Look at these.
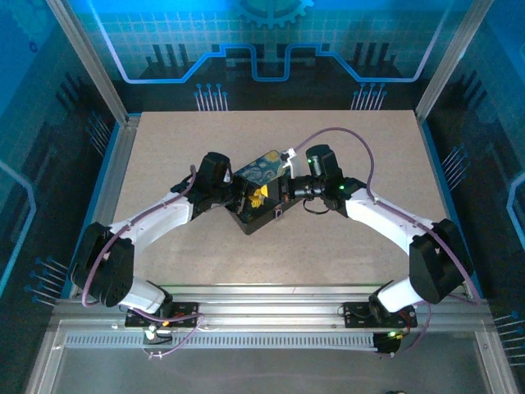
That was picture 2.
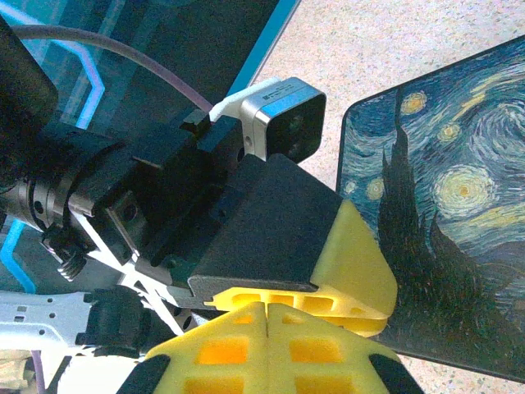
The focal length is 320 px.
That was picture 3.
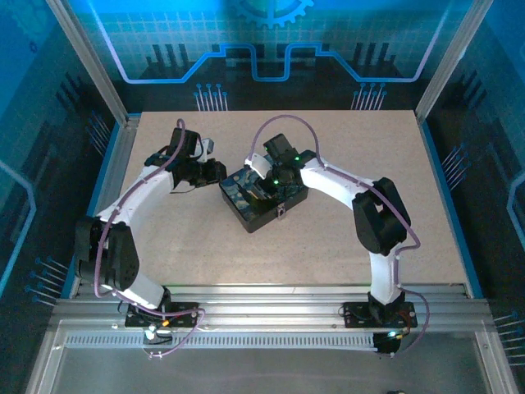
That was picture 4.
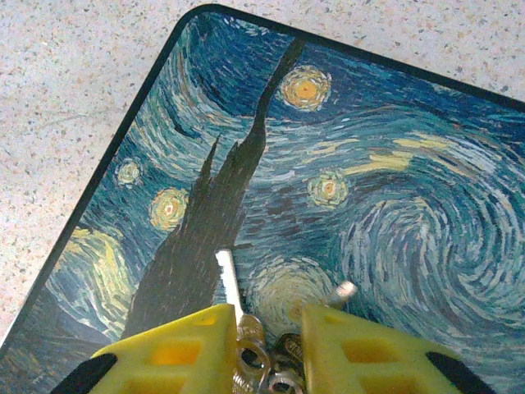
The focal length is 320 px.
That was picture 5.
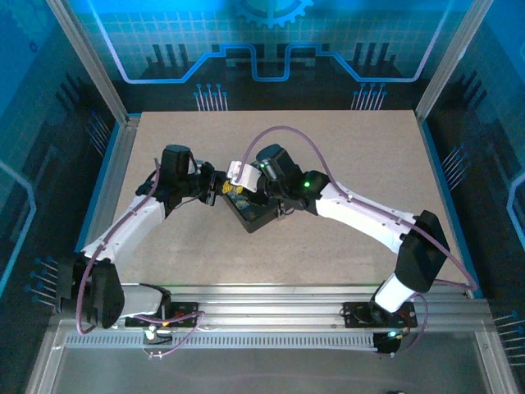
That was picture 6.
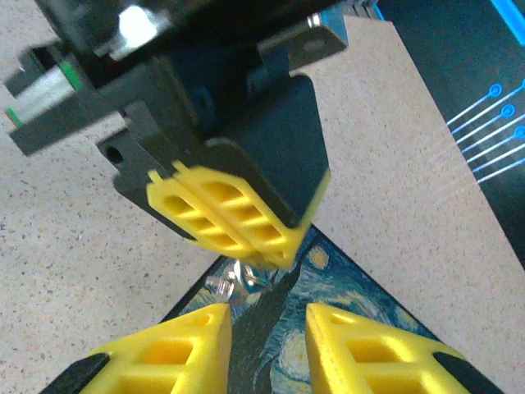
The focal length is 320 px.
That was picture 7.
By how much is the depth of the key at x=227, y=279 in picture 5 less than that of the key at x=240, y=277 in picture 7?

12.7 centimeters

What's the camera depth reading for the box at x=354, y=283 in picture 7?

Around 26.1 centimeters

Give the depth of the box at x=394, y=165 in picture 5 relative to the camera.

Around 10.1 centimeters

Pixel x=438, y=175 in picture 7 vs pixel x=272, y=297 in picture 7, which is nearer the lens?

Pixel x=272, y=297 in picture 7

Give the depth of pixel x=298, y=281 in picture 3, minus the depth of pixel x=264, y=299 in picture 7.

-13.6 centimeters

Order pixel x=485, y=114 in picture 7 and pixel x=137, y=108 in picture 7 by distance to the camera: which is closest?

Pixel x=137, y=108 in picture 7

